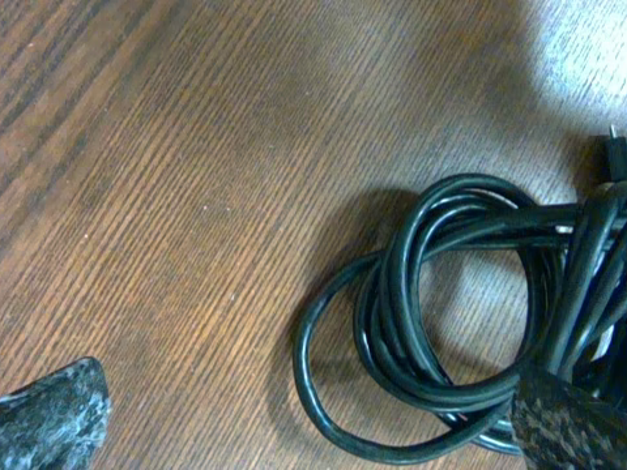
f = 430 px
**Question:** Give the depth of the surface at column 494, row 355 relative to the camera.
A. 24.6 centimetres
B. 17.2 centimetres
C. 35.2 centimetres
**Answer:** B

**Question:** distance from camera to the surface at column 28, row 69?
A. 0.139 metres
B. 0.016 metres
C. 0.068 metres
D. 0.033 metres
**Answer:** A

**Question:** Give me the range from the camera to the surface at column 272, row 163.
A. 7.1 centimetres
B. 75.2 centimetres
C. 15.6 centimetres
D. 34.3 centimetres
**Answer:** C

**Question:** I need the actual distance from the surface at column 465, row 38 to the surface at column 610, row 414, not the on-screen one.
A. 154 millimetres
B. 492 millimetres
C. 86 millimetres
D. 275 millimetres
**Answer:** A

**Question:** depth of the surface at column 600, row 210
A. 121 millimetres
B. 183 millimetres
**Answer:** A

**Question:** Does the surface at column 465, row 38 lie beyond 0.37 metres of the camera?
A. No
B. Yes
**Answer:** A

